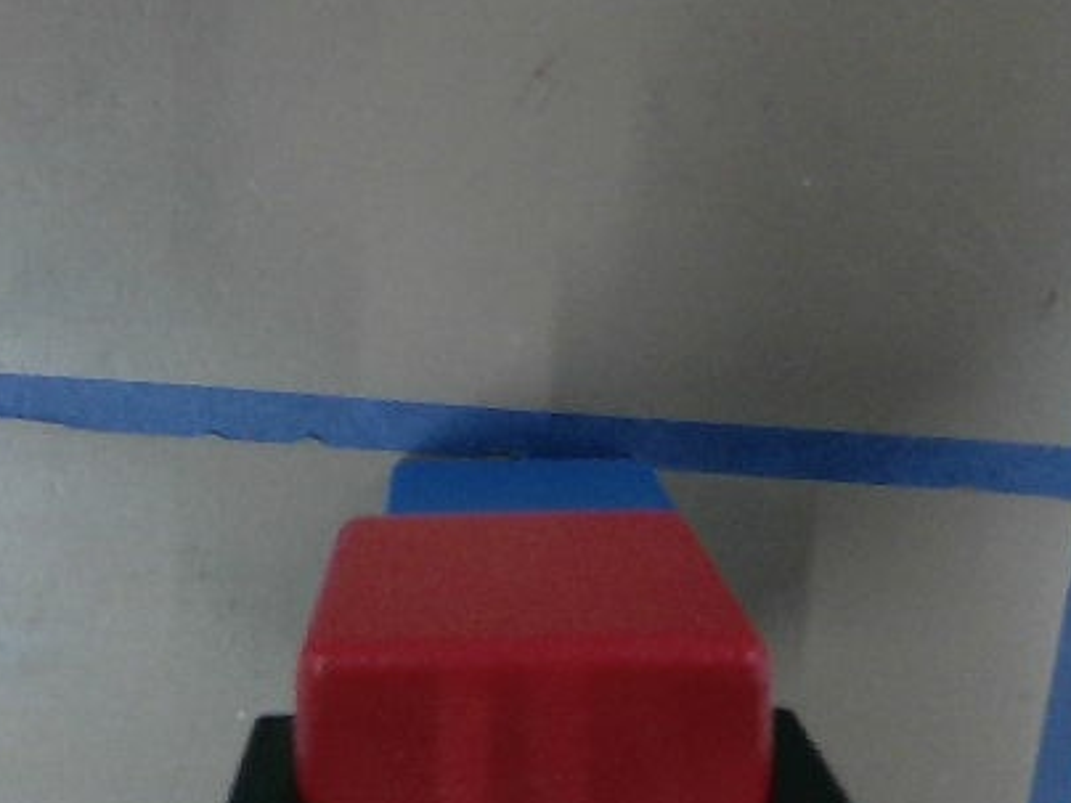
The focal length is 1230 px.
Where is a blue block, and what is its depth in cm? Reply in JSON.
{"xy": [526, 488], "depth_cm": 21.4}
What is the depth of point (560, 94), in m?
0.217
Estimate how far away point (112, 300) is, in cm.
22.4
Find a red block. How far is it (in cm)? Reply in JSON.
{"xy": [531, 732], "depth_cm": 13.2}
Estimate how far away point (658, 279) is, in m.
0.223
